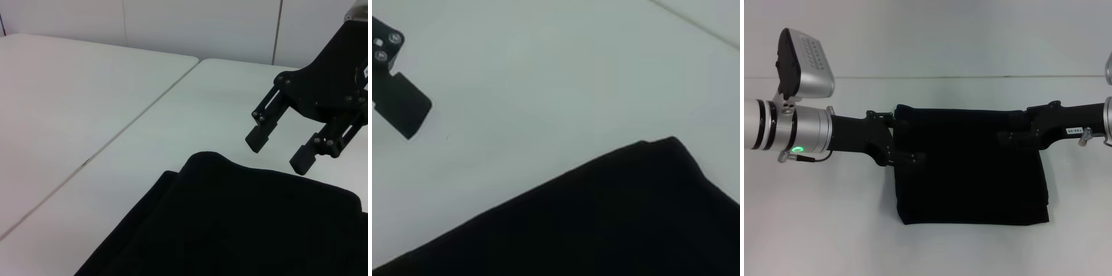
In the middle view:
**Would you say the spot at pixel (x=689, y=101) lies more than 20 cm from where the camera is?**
yep

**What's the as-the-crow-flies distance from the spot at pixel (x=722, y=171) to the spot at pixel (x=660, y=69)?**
9.5 cm

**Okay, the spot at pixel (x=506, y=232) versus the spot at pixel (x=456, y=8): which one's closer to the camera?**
the spot at pixel (x=506, y=232)

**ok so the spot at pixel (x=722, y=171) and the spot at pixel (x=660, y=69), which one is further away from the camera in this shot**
the spot at pixel (x=660, y=69)

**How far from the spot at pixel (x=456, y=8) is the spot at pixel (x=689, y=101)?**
18.8 cm

